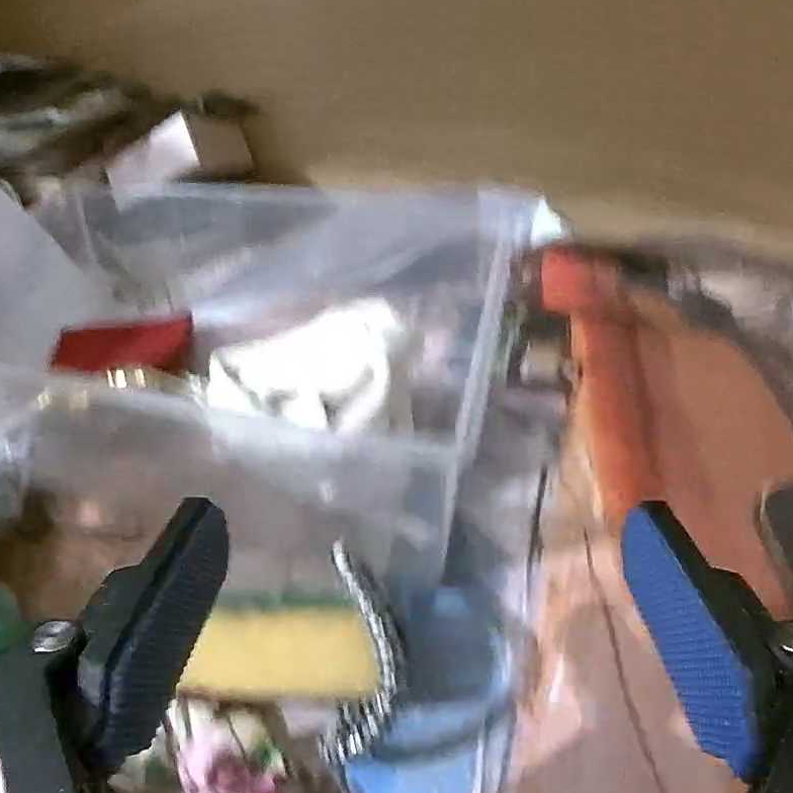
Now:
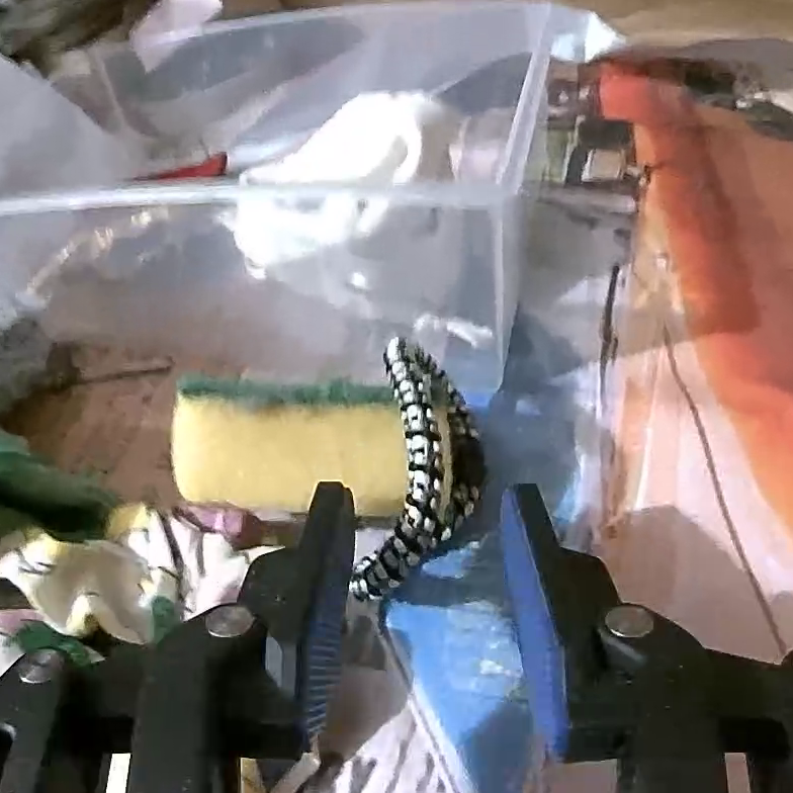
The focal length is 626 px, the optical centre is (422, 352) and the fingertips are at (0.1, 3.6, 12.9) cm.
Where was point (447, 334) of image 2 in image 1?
[394, 533]
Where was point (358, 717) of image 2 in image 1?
out of view
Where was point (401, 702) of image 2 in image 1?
out of view
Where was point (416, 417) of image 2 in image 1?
[372, 622]
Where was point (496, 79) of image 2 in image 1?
[446, 258]
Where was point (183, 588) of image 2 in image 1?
[173, 748]
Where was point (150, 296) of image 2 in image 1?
[124, 465]
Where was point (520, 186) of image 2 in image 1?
[474, 440]
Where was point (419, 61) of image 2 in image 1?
[377, 237]
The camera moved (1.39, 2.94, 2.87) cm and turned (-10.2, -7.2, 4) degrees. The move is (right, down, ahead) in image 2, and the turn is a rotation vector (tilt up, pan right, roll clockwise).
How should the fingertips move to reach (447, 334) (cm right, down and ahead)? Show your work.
Same point in image 1: (394, 533)
Lens distortion: too large to triangulate
Estimated depth ≈ 17.0 cm
Right of the camera = (x - centre x) · depth / focal length = (447 - 422) · 17.0 / 626 = 0.7 cm
Down from the camera = (y - centre y) · depth / focal length = (334 - 352) · 17.0 / 626 = -0.5 cm
Offset = (right, down, depth) - fingertips = (0.7, -0.5, 17.0) - (0.1, 3.6, 12.9) = (0.6, -4.1, 4.1) cm
Between the fingers? no
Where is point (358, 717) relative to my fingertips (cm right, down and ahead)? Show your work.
Same point in image 1: out of view, so can't triangulate
Estimated depth ≈ 11.7 cm
Right of the camera ≈ -1.4 cm
Down from the camera ≈ 7.8 cm
Offset = (right, down, depth) - fingertips = (-1.4, 7.8, 11.7) - (0.1, 3.6, 12.9) = (-1.5, 4.2, -1.2) cm
Between the fingers? no
